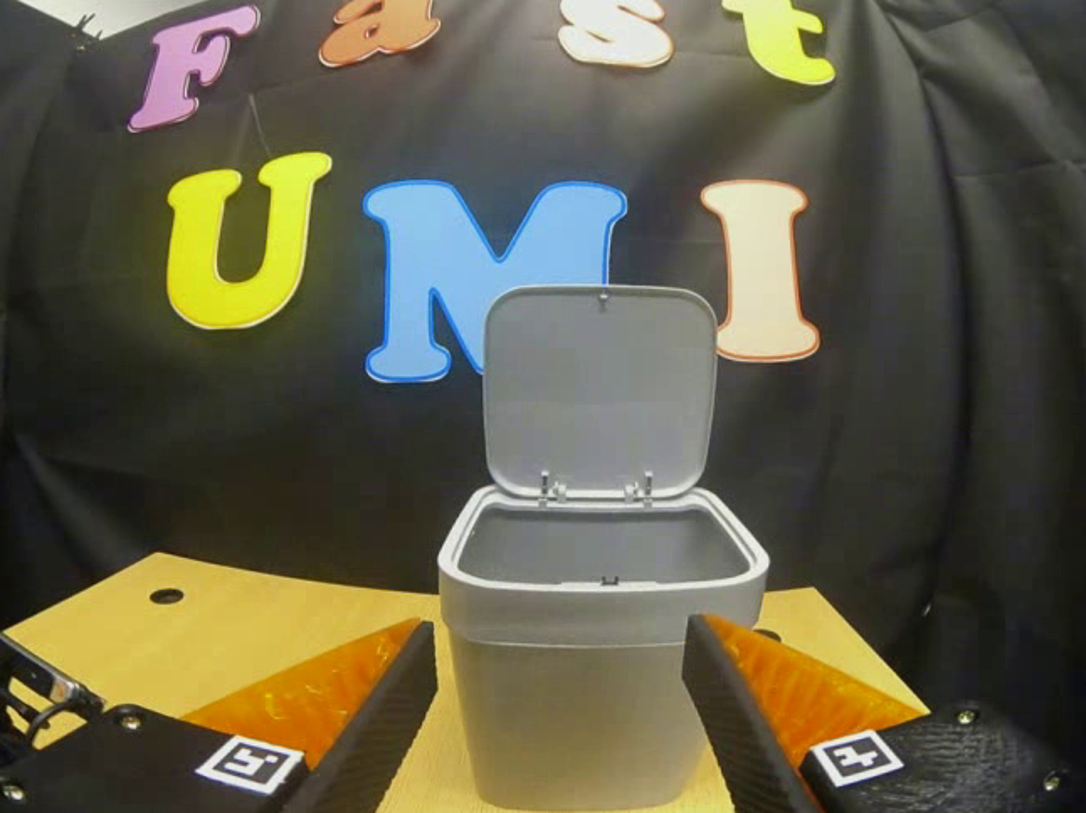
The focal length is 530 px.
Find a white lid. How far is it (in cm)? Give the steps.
Position in the image: (600, 351)
Edge pixels: (485, 391), (713, 391)
Size in pixels = 713 - 485 = 228 px
True size ~ 19.3 cm
Depth = focal length * true size / size in pixels = 530 * 19.3 / 228 = 44.9 cm
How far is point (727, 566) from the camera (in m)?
0.36
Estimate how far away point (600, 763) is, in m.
0.30
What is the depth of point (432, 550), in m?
0.70
